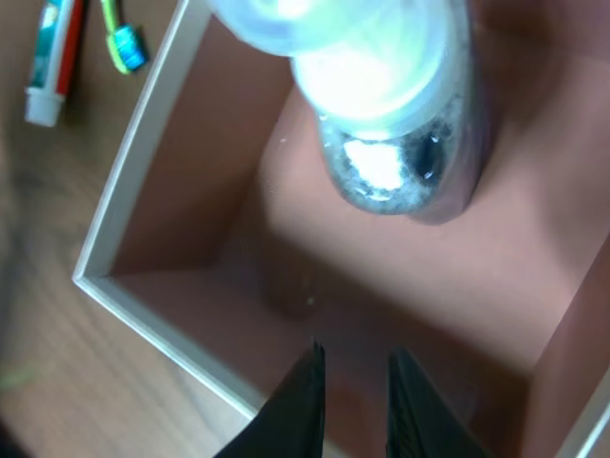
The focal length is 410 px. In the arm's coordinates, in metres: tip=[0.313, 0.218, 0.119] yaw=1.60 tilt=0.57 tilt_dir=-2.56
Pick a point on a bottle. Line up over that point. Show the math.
Bottle: at (383, 129)
Where the gripper would land: (434, 305)
Gap right in the image: about 0.003 m
Gap up in the image: about 0.060 m
Image right, in the arm's axes = (cos(yaw), sin(yaw)) = (cos(1.60), sin(1.60)) = (-0.029, 1.000)
Image up, in the arm's axes = (-sin(yaw), cos(yaw)) = (-1.000, -0.029)
Move = gap right * image right + gap up * image up = 0.003 * (-0.029, 1.000) + 0.060 * (-1.000, -0.029) = (-0.060, 0.001) m
Target = tip + move = (0.313, 0.218) + (-0.060, 0.001) = (0.253, 0.219) m
Length of the move = sqrt((-0.060)^2 + 0.001^2) = 0.060 m
Already lined up (within 0.02 m)? 0.060 >= 0.02, so no
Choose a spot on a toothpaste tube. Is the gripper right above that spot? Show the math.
Toothpaste tube: at (45, 84)
Where the gripper would land: (434, 305)
Gap right in the image: about -0.268 m
Gap up in the image: about 0.142 m
Image right, in the arm's axes = (cos(yaw), sin(yaw)) = (cos(1.60), sin(1.60)) = (-0.029, 1.000)
Image up, in the arm's axes = (-sin(yaw), cos(yaw)) = (-1.000, -0.029)
Move = gap right * image right + gap up * image up = -0.268 * (-0.029, 1.000) + 0.142 * (-1.000, -0.029) = (-0.134, -0.272) m
Target = tip + move = (0.313, 0.218) + (-0.134, -0.272) = (0.179, -0.054) m
Length of the move = sqrt((-0.134)^2 + (-0.272)^2) = 0.303 m
Lined up (within 0.02 m)? 0.303 >= 0.02, so no
